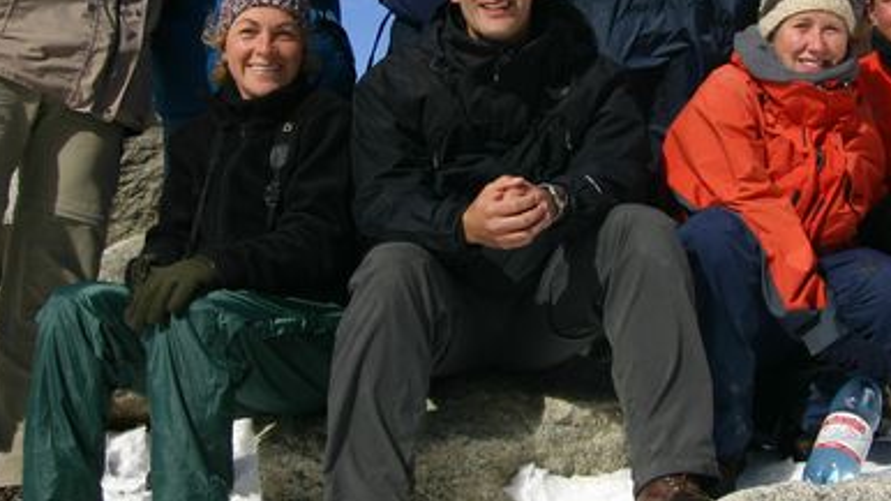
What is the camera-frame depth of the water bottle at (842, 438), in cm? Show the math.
Opposite edges: (862, 379), (827, 485)
Real size across the line of sight ≈ 41.3 cm
Apparent size = √((862 − 827)² + (485 − 379)²) = 112 px
Focal length ≈ 1340 px
Depth = focal length × real size / apparent size = 1340 × 41.3 / 112 = 494.1 cm
